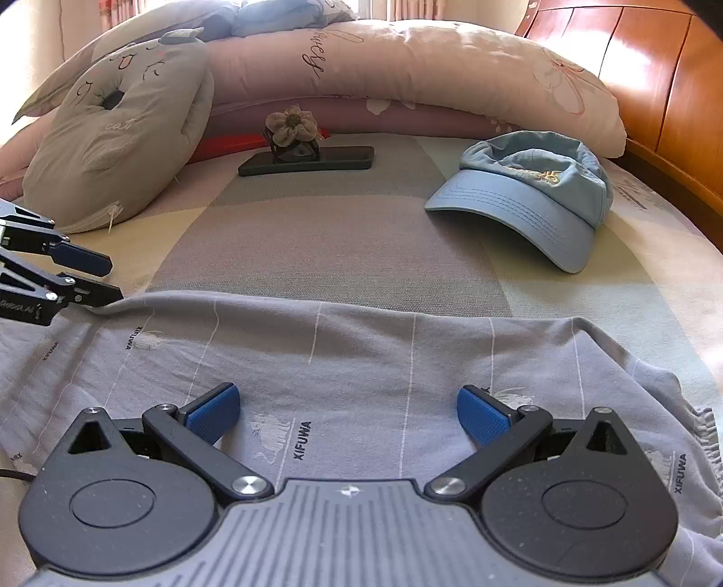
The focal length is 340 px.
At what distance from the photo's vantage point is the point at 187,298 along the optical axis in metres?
0.18

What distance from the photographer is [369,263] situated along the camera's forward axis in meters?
0.22

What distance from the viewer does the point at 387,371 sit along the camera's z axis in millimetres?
156

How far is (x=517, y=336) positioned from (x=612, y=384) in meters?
0.06

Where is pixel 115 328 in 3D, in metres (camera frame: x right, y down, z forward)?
(-0.153, 0.011, 0.179)

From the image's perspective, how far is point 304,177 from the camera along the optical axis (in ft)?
1.12

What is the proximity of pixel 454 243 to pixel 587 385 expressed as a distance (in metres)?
0.14

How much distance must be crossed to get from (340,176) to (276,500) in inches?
13.26

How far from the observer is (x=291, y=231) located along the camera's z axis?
10.00 inches

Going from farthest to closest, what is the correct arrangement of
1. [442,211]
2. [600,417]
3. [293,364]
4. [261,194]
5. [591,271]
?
[261,194], [442,211], [591,271], [293,364], [600,417]

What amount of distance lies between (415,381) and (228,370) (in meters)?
0.09

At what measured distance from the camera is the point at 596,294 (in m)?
0.20

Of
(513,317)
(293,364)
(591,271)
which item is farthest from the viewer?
(591,271)

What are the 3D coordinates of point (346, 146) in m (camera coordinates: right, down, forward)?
(-0.009, -0.235, 0.438)

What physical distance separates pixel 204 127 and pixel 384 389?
39.7cm

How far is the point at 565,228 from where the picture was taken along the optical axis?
0.23 metres

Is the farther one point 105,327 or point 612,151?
point 612,151

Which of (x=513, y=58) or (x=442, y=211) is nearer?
(x=442, y=211)

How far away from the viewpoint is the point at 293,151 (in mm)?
367

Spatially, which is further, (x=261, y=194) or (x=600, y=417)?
(x=261, y=194)

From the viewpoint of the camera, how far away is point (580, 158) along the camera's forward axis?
0.30 m

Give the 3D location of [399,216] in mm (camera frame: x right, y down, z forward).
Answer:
(39, -79, 269)

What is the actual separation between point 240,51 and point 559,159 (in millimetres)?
457
